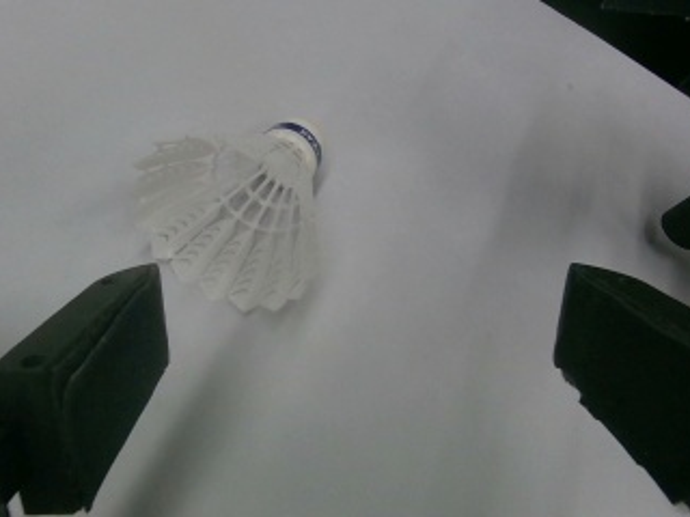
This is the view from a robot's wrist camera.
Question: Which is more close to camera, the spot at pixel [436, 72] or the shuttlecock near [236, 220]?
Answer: shuttlecock near [236, 220]

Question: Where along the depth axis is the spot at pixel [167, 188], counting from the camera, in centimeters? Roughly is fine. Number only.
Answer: 18

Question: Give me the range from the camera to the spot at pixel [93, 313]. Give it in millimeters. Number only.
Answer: 71

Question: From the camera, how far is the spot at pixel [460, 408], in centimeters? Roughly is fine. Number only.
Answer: 17

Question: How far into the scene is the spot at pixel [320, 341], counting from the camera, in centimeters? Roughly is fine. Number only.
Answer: 17

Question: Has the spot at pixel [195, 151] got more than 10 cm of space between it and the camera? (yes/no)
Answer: yes

